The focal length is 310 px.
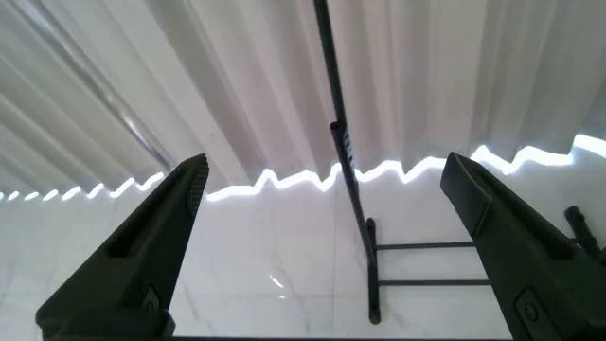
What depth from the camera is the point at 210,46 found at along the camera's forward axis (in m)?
1.029

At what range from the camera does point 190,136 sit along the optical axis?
132.1 cm

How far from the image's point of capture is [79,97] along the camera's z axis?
1.277 meters

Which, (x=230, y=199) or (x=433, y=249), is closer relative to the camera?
(x=433, y=249)

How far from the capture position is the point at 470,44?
92.1 centimetres

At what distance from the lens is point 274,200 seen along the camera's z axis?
4.650 ft

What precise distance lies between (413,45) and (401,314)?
2.844ft

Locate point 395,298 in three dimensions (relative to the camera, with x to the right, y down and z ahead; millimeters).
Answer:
(326, 433, 1043)

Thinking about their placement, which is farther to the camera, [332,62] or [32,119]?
[32,119]

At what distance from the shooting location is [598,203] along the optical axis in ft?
3.454

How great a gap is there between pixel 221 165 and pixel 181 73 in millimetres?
475

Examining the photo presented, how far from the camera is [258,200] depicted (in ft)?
4.721

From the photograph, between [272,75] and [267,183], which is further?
[267,183]

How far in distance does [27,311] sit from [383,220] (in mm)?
1619

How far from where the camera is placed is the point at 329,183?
139.6cm

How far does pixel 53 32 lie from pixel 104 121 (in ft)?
1.355

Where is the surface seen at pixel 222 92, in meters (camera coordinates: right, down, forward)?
(-0.295, -0.303, 1.158)

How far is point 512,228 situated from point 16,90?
1744mm

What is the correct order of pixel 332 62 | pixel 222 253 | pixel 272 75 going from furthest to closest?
pixel 222 253 → pixel 272 75 → pixel 332 62

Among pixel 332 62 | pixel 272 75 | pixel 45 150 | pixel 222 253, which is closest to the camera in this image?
pixel 332 62

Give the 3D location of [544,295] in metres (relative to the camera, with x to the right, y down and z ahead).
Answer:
(0.107, 0.054, 0.132)

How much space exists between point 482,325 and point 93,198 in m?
1.934

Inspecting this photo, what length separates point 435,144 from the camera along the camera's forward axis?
125.6 cm
